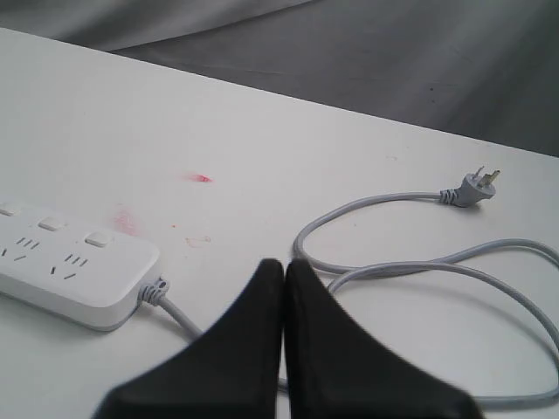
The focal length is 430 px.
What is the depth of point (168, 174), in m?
0.475
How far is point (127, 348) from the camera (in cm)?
30.0
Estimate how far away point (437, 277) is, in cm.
39.9
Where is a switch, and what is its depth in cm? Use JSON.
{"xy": [98, 239], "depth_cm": 33.0}
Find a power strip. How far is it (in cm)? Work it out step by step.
Location: (82, 271)
Endpoints: (55, 313), (84, 223)
Span in the image = √((84 - 55)² + (313 - 223)²) = 95 px
Real span ≈ 7.0 cm
Distance = focal length × real span / span in the image = 430 × 7.0 / 95 = 31.7 cm
